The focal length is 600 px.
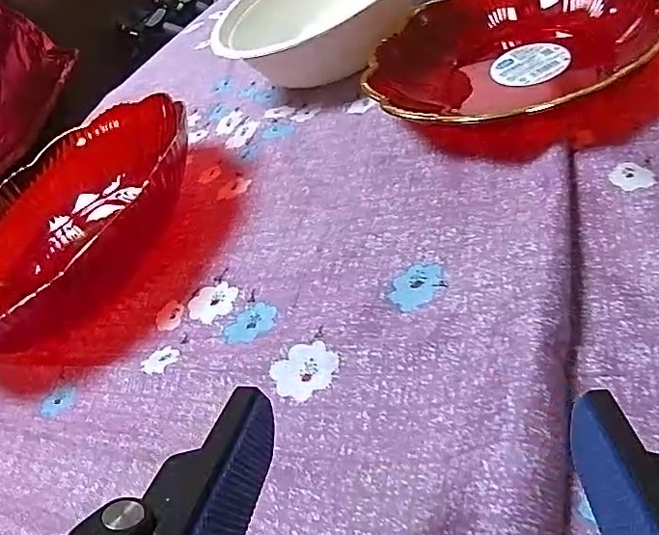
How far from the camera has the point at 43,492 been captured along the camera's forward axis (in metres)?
0.219

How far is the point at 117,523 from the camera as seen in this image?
79mm

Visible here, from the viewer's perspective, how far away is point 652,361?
152mm

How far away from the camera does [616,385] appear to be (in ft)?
0.502

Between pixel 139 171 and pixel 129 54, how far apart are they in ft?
4.302

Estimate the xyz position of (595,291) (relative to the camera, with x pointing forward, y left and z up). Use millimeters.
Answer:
(178, -86, -8)

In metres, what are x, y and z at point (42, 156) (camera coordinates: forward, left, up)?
(0.395, 0.213, 0.078)

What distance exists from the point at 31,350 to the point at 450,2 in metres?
0.317

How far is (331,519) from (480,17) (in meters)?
0.289

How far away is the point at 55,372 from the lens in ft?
0.901

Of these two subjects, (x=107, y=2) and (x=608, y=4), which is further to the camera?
(x=107, y=2)

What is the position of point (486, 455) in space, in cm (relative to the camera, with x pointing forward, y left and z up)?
(15.5, -4.2, -5.3)

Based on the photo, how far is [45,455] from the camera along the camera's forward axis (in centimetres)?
23.4

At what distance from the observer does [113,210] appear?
0.373 metres

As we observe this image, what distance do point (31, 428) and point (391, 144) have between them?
0.225m

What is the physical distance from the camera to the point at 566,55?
0.911 feet

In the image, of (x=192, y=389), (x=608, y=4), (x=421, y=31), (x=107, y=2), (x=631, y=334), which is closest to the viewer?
(x=631, y=334)

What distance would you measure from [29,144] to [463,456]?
1.112 m

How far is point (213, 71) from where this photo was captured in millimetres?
482

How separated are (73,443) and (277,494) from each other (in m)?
0.107

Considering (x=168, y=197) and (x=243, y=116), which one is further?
(x=243, y=116)

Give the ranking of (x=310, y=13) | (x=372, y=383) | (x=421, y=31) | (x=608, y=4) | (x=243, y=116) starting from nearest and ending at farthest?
(x=372, y=383), (x=608, y=4), (x=421, y=31), (x=243, y=116), (x=310, y=13)

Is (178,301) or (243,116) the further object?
(243,116)
